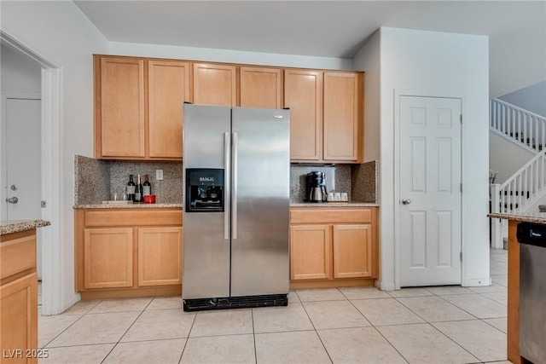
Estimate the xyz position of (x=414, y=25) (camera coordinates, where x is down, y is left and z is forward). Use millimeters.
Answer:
(-1591, -1431, 2805)

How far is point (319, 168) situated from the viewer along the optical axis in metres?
3.54

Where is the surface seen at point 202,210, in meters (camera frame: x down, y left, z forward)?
(0.25, 0.60, 2.38)

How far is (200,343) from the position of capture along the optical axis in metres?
1.85

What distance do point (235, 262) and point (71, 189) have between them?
5.25 ft

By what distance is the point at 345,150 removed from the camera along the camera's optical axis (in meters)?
3.19

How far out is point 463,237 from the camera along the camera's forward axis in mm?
2941

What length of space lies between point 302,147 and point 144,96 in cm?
176

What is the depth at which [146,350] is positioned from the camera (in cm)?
177

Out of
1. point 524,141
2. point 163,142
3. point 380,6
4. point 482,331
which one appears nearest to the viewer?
point 482,331

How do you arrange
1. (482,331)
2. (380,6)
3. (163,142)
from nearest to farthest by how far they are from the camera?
(482,331) < (380,6) < (163,142)

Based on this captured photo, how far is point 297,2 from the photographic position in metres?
2.43

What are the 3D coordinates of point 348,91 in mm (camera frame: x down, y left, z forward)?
(-1040, -868, 3182)

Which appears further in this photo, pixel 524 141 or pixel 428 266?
pixel 524 141

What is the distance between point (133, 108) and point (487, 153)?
3.79 meters

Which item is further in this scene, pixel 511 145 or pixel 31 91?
pixel 511 145

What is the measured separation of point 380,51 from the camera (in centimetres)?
286

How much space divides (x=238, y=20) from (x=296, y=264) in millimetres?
2480

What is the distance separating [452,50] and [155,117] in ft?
10.6

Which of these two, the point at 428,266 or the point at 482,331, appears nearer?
the point at 482,331

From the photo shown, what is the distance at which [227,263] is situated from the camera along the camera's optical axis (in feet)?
7.87

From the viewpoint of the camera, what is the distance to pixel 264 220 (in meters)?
2.45

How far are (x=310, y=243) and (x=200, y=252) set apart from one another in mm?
1102
